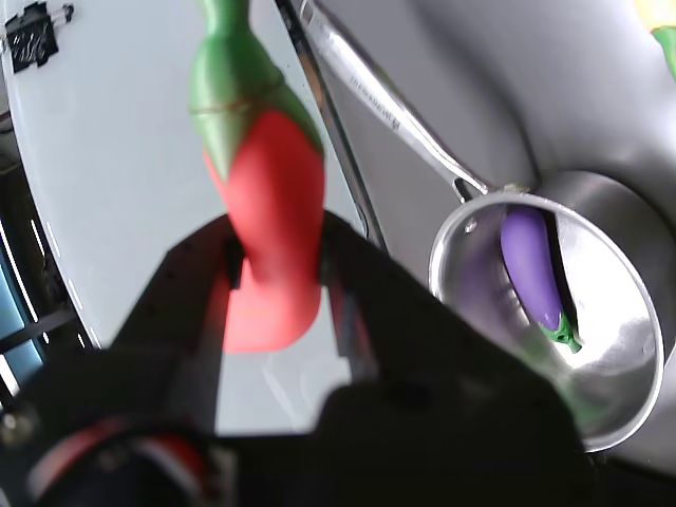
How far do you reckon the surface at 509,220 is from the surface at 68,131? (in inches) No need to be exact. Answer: Best guess: 18 inches.
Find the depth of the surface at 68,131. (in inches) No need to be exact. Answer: 17 inches from the camera.
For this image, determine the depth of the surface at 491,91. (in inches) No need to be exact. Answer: 14 inches or so.
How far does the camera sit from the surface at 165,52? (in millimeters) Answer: It's about 471 millimeters away.
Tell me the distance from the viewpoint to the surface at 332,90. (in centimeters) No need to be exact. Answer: That's 53 centimeters.
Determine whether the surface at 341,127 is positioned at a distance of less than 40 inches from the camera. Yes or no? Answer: yes
